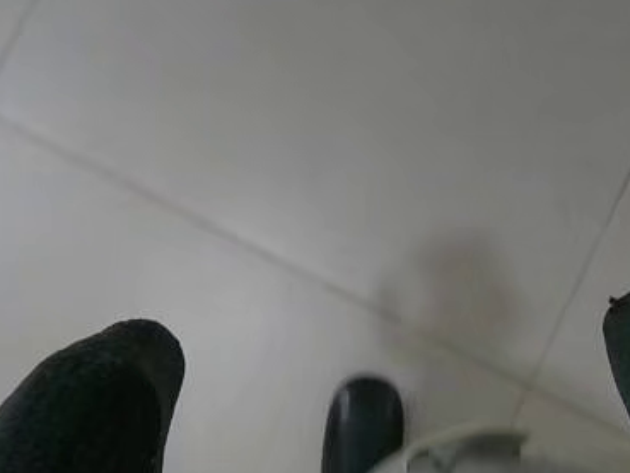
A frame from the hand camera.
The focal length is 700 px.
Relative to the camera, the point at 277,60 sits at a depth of 64.8 centimeters.
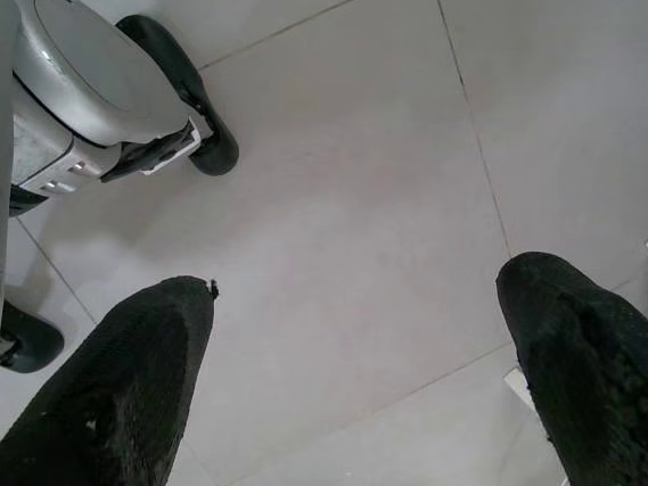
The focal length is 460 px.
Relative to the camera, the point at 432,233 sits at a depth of 71.8 centimeters.
